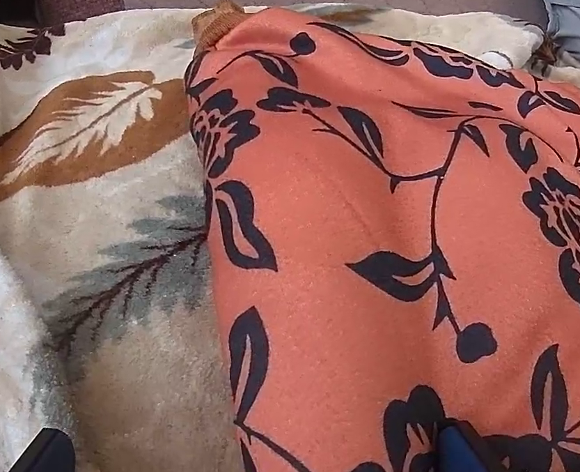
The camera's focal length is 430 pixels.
What is the Euclidean distance between pixel [395, 252] and pixel [506, 424]?
[A] 0.113 m
[B] 0.027 m
[C] 0.232 m
[D] 0.055 m
D
Please report the distance between the lens and pixel [249, 303].
[A] 0.207 m
[B] 0.104 m
B
Which one is deeper in the image, pixel [489, 113] or pixel [515, 434]?
[A] pixel [489, 113]
[B] pixel [515, 434]
A
How far away from the viewer does pixel [124, 423] sit?
[A] 0.359 m
[B] 0.120 m
[C] 0.173 m
[D] 0.249 m
B
Please determine how far apart pixel [489, 113] and pixel [124, 423] are.
[A] 0.186 m
[B] 0.374 m
[C] 0.092 m
A
What's the depth to pixel [395, 252]?
[A] 0.113 m
[B] 0.072 m
[C] 0.277 m
[D] 0.177 m
A
From this vantage point, how far off is pixel [506, 424]?
[A] 0.053 m
[B] 0.166 m
[C] 0.094 m
C
